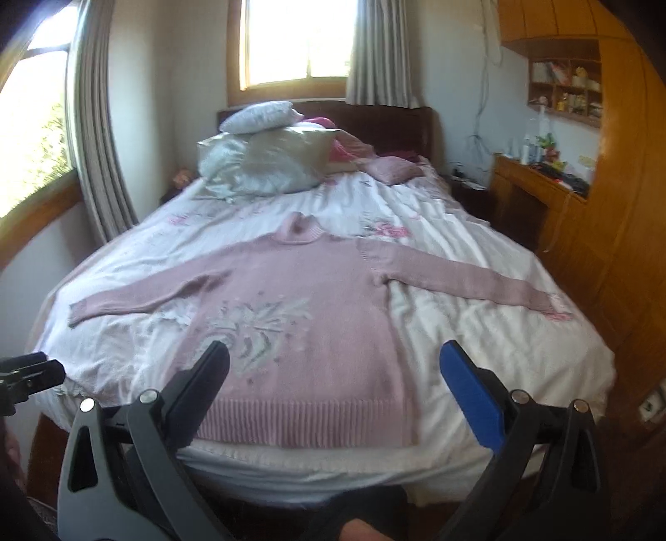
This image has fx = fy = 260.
Find out if the point at (275,351) is farther than 1 metre from the camera
Options: No | Yes
=> No
For this image, determine the depth of the point at (334,98).
Options: 2.82 metres | 1.74 metres | 1.08 metres
=> 1.74 metres
The point at (121,243) nearer to the lens than the point at (240,73)?
Options: Yes | No
=> Yes
Find the distance between the point at (184,85) and the camera.
Options: 2.21 metres | 4.60 metres | 3.19 metres | 1.53 metres
=> 1.53 metres
